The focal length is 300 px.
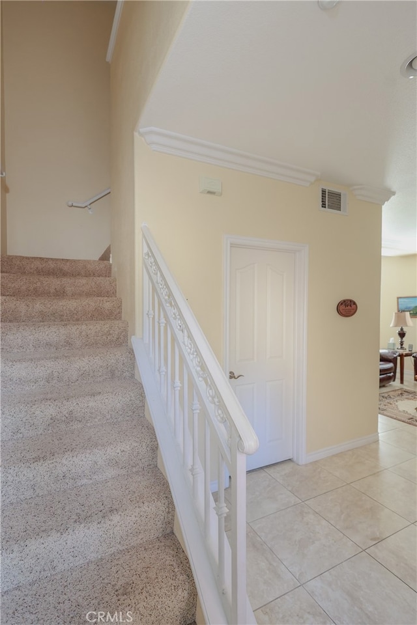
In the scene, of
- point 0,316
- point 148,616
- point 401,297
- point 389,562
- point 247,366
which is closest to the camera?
point 148,616

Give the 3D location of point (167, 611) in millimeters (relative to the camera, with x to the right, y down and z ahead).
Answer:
(-157, 1134, 1120)

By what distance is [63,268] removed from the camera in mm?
2924

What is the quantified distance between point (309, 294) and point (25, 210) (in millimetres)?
3388

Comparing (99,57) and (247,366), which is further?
(99,57)

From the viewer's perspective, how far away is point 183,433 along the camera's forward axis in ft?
4.95

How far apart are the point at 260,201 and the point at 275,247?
0.42m

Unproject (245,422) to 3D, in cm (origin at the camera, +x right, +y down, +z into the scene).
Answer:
(13, 39, 104)

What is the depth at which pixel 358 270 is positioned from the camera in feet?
10.4

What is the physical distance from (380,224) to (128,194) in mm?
2749

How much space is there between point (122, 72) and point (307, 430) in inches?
144

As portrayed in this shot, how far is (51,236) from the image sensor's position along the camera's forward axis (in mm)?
3676

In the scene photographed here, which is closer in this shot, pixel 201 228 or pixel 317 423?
pixel 201 228

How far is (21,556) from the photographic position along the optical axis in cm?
115

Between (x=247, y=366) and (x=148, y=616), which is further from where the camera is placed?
(x=247, y=366)

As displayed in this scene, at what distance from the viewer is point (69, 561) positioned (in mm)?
1219

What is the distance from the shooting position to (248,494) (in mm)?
2393

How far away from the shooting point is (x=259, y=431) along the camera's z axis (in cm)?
273

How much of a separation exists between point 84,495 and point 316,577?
1.39 m

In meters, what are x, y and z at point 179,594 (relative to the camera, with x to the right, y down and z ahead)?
(-0.11, 1.10, 1.15)

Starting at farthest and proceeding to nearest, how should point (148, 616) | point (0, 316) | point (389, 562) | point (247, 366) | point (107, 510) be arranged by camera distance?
point (247, 366) → point (0, 316) → point (389, 562) → point (107, 510) → point (148, 616)

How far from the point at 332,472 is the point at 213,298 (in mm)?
1964

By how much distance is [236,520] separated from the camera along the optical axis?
1.04m
